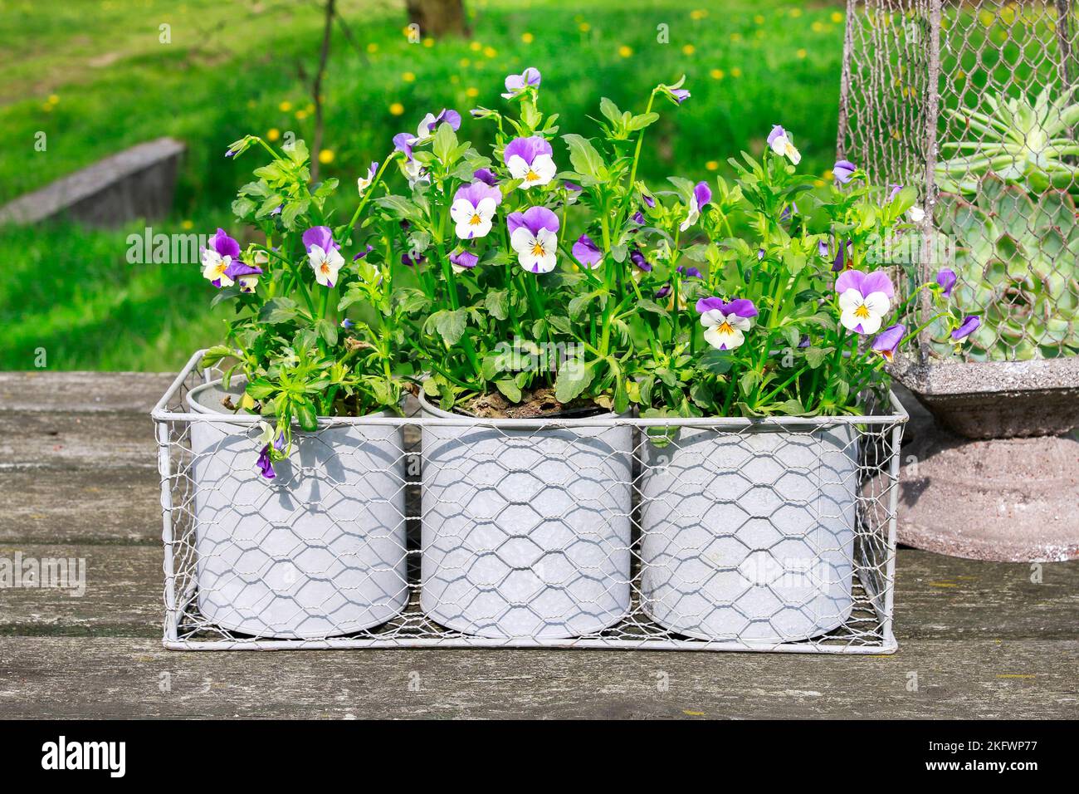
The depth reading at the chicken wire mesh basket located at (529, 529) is 91.6 centimetres.
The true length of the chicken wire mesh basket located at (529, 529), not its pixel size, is 37.6 centimetres.
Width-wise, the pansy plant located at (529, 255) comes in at 13.1 centimetres.
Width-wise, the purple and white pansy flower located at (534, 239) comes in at 2.4 centimetres.
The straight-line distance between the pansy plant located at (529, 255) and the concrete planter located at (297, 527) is 18.4 centimetres.
